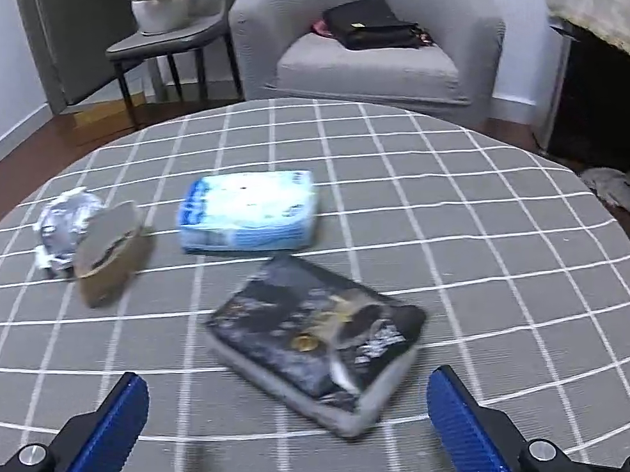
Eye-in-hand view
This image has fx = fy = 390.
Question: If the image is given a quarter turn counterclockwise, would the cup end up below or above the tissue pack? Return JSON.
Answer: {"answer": "below"}

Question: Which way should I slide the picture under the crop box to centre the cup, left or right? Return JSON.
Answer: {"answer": "right"}

